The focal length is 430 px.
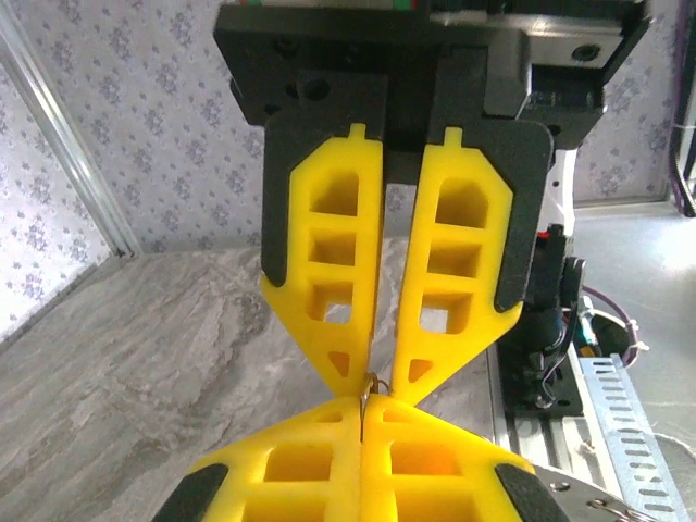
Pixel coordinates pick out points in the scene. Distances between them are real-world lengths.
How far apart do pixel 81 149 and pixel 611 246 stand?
3.043ft

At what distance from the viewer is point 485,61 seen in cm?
8.9

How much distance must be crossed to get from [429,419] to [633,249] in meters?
0.610

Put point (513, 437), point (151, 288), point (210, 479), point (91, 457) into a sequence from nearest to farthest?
1. point (210, 479)
2. point (513, 437)
3. point (91, 457)
4. point (151, 288)

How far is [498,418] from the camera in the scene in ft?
1.315

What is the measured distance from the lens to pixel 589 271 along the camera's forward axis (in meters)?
0.548

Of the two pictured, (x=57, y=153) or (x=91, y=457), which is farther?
(x=57, y=153)

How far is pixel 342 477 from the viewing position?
61 mm

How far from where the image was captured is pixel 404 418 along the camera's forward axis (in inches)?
3.12

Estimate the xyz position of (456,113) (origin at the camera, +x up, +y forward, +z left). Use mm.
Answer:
(31, 89, -21)

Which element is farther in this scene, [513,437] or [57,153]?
[57,153]

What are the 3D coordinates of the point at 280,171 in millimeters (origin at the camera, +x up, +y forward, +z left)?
(20, 94, 16)

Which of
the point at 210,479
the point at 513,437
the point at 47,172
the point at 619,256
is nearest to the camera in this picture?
the point at 210,479

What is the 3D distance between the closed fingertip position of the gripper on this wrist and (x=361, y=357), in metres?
0.014

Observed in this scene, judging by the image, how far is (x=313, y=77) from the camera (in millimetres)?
99

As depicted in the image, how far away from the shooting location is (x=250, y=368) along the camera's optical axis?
517mm

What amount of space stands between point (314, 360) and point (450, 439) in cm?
3.7

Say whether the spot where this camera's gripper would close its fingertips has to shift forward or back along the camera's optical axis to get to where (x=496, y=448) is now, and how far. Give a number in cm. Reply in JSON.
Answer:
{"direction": "back", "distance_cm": 2.5}

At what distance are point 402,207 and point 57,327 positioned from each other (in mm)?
603

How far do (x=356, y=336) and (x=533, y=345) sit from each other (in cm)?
38.3

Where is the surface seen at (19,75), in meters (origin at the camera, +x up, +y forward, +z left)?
(0.319, 0.723, 0.573)

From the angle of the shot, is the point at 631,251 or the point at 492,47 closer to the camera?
the point at 492,47

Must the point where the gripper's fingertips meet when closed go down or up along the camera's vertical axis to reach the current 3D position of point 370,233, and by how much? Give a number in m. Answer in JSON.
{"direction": "up", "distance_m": 0.041}

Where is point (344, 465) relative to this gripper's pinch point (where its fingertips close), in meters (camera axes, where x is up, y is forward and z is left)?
(0.004, -0.029, 0.003)

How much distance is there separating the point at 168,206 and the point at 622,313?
797 mm

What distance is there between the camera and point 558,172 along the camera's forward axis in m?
0.358

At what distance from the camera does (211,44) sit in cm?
66.7
